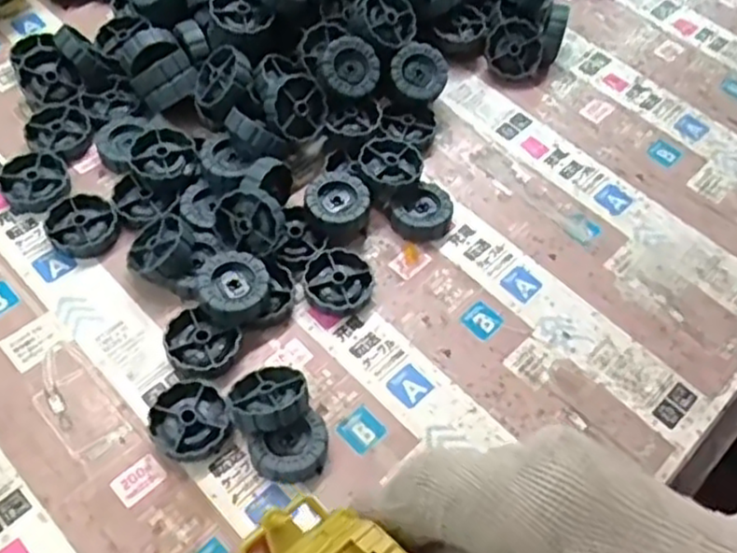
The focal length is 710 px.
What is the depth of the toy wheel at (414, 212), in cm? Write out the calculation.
Edges: (383, 210), (453, 210)
True size ≈ 4.2 cm
Size in the image = 453 - 383 = 70 px
Distance = focal length * true size / size in the image = 710 * 4.2 / 70 = 42.6 cm
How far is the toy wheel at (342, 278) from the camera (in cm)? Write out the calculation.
Edges: (301, 282), (373, 282)
True size ≈ 4.1 cm
Size in the image = 373 - 301 = 72 px
Distance = focal length * true size / size in the image = 710 * 4.1 / 72 = 40.4 cm
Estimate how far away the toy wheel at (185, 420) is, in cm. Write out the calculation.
Edges: (148, 425), (232, 425)
True size ≈ 4.3 cm
Size in the image = 232 - 148 = 84 px
Distance = focal length * true size / size in the image = 710 * 4.3 / 84 = 36.3 cm
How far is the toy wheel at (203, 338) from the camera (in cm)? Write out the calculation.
Edges: (163, 342), (241, 342)
True size ≈ 4.2 cm
Size in the image = 241 - 163 = 78 px
Distance = focal length * true size / size in the image = 710 * 4.2 / 78 = 38.2 cm
